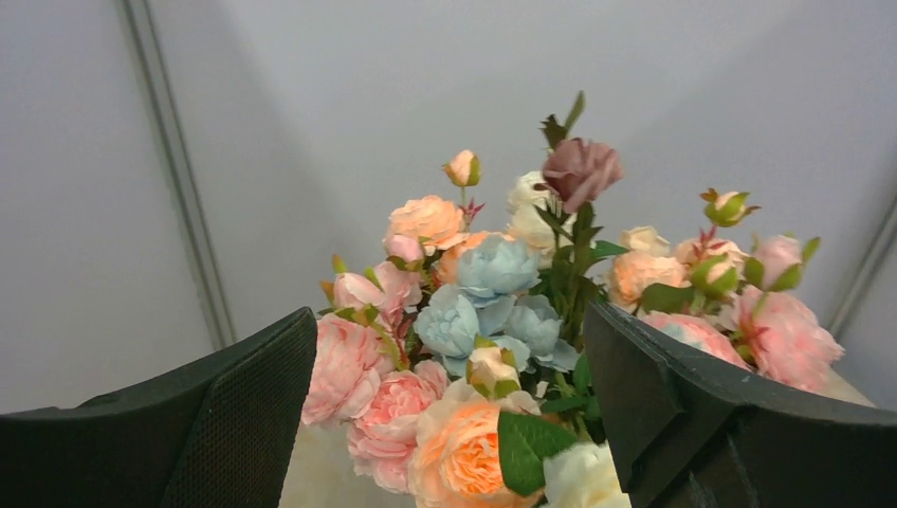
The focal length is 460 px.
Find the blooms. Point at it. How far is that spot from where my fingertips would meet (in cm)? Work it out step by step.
Where the fingertips would meet: at (456, 313), depth ≈ 14.9 cm
Blooms: at (450, 328), depth ≈ 29.4 cm
Ahead = object depth - fingertip depth = 29.4 - 14.9 = 14.5 cm
Right of the fingertips ≈ -0.4 cm
Down from the fingertips ≈ 2.8 cm
Total distance = √(ahead² + right² + down²) = √(14.5² + (-0.4)² + 2.8²) = 14.8 cm
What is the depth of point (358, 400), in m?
0.253
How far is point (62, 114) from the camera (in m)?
0.444
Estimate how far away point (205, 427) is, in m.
0.081
